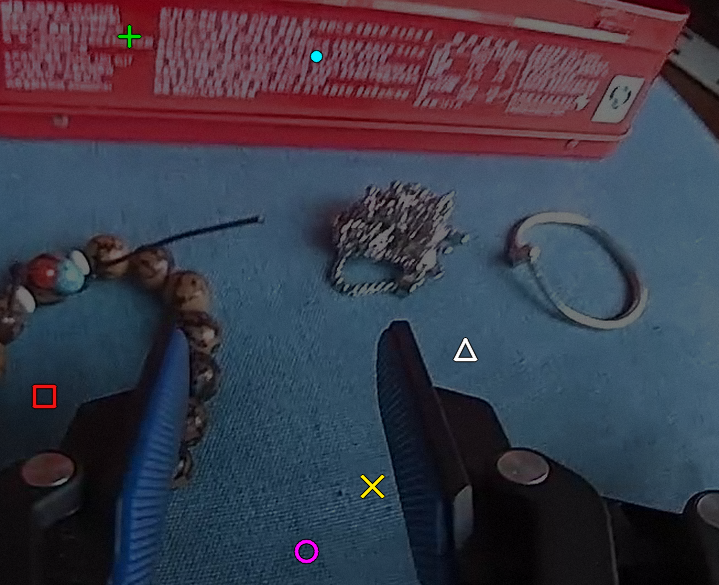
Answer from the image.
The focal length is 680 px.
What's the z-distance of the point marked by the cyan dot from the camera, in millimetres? About 185mm
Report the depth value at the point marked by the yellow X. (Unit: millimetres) About 150mm
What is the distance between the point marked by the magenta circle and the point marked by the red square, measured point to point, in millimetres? About 67mm
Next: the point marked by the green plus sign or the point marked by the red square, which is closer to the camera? The point marked by the red square
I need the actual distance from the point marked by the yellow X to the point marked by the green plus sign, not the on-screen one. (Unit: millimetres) About 130mm
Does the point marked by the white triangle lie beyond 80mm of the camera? Yes
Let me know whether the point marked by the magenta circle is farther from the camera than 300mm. No
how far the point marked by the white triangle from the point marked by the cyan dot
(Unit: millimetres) About 92mm
